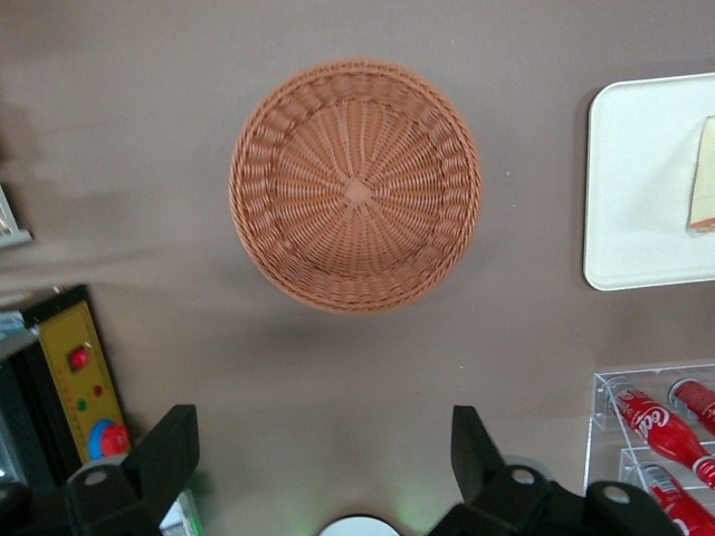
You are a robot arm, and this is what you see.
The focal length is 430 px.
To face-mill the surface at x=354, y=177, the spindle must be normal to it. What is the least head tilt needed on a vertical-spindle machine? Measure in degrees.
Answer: 2°
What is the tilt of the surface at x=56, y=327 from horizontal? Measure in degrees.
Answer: 90°
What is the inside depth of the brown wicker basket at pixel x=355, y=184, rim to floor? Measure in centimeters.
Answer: 4.5 centimetres
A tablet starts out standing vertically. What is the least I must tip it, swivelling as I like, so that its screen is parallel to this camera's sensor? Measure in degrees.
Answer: 76°
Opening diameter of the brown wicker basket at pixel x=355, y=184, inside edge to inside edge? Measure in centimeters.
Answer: 27.3 centimetres
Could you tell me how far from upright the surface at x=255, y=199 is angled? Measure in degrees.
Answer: 33°
